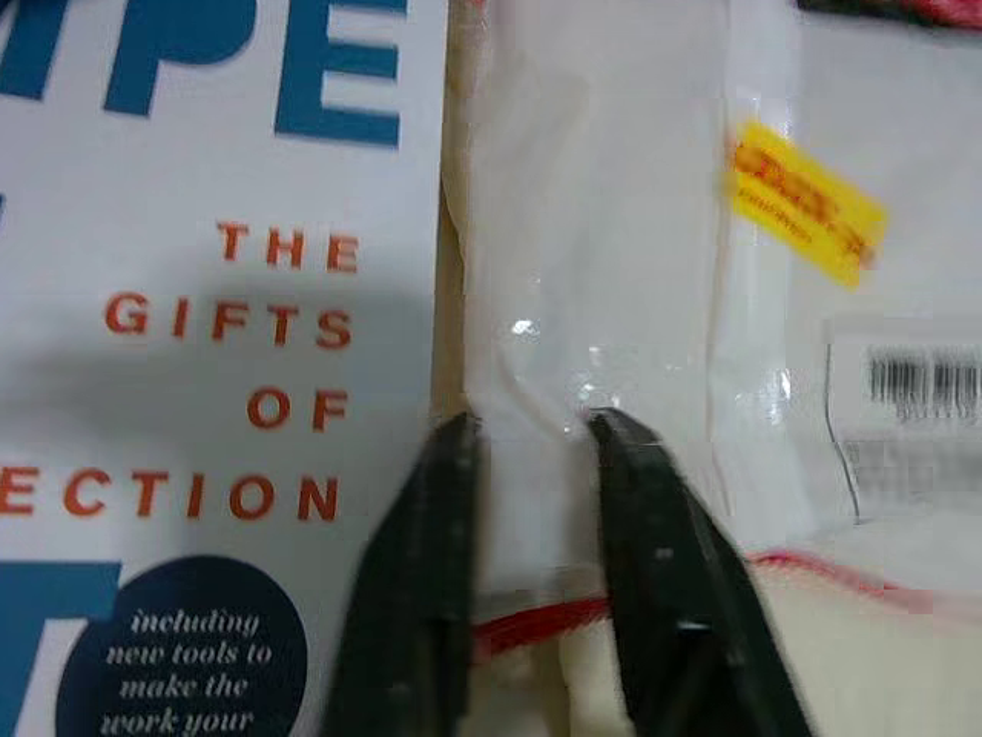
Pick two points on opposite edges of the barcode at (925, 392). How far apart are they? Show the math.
Physical size ≈ 1.4 cm
Opposite edges: (925, 355), (925, 418)
Apparent size = 418 - 355 = 63 px
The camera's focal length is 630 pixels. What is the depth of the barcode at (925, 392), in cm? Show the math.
Depth = focal length × physical size / apparent size = 630 × 1.4 / 63 = 14.0 cm
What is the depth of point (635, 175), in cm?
13.1
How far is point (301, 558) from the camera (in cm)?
10.5
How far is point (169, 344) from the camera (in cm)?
11.0
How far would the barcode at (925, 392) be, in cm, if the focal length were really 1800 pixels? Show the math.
Depth = focal length × physical size / apparent size = 1800 × 1.4 / 63 = 40.0 cm
